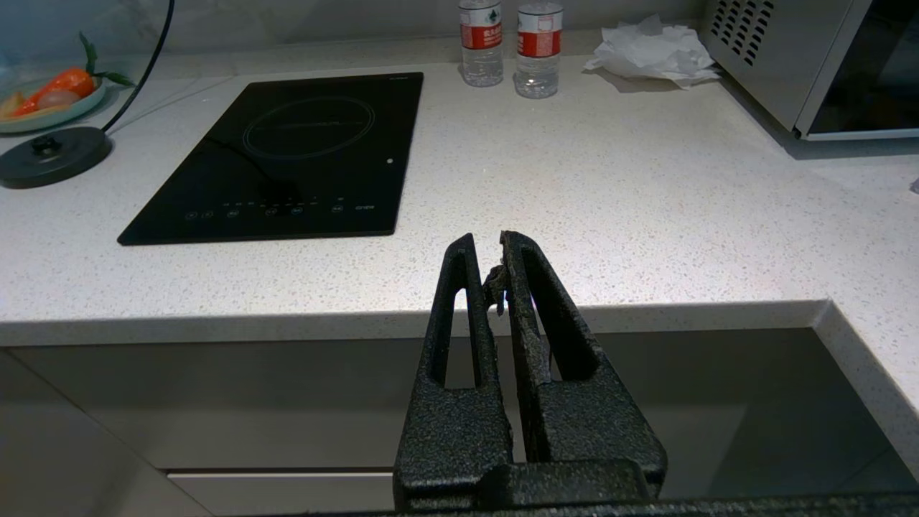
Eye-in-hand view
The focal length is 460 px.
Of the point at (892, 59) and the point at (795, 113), the point at (892, 59) is higher.
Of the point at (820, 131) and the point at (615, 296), the point at (820, 131) is higher.
